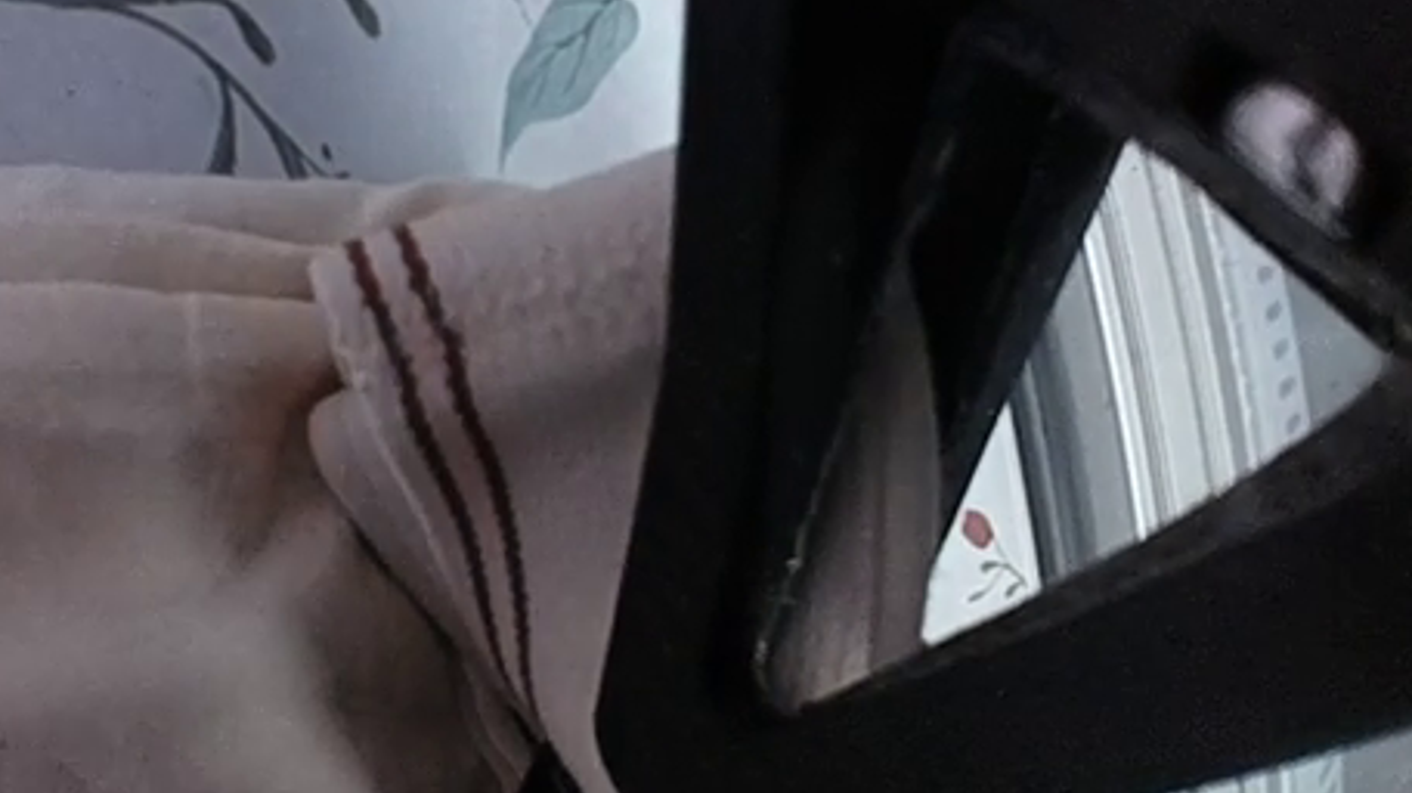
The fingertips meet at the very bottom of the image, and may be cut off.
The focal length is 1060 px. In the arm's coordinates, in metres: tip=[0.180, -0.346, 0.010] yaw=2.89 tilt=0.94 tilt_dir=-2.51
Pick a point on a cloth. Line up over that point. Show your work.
Cloth: pixel (122, 676)
Spot straight below the gripper: (577, 756)
Gap right in the picture: about -0.048 m
Gap up in the picture: about 0.011 m
Picture right, in the arm's axes = (cos(yaw), sin(yaw)) = (cos(2.89), sin(2.89)) = (-0.969, 0.249)
Picture up, in the arm's axes = (-sin(yaw), cos(yaw)) = (-0.249, -0.969)
Move = gap right * picture right + gap up * picture up = -0.048 * (-0.969, 0.249) + 0.011 * (-0.249, -0.969) = (0.044, -0.023) m
Goal = tip + move = (0.180, -0.346) + (0.044, -0.023) = (0.224, -0.369) m
Distance to move = sqrt(0.044^2 + (-0.023)^2) = 0.050 m
Lined up to begin with (within 0.02 m)? 0.050 >= 0.02, so no
